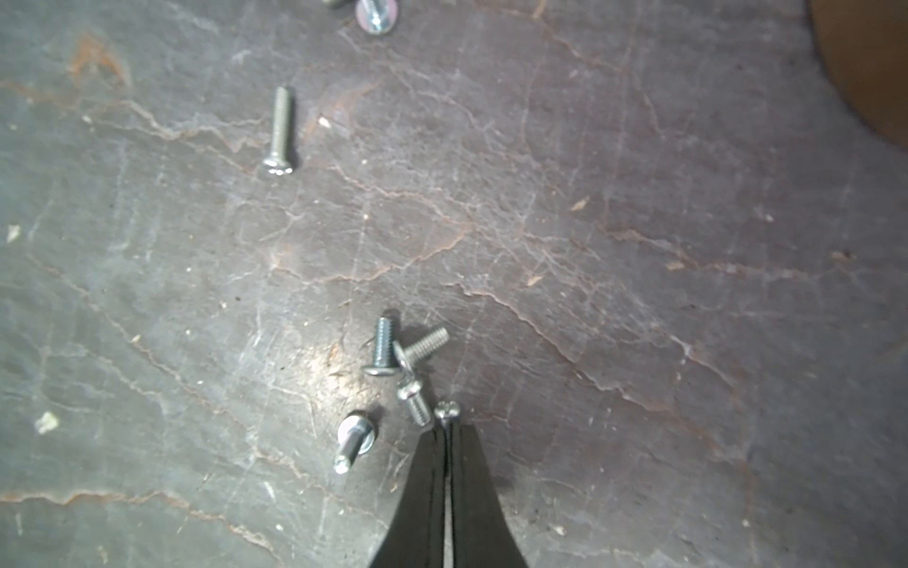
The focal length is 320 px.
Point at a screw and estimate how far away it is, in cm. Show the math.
Position in the image: (275, 160)
Edge pixels: (276, 90), (277, 174)
Span in pixels = √((277 − 276)² + (174 − 90)²) = 84 px
Real span ≈ 2.4 cm
Depth = focal length × real span / span in pixels = 320 × 2.4 / 84 = 9.1 cm
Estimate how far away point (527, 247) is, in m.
0.096
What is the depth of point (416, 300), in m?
0.098
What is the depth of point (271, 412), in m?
0.102
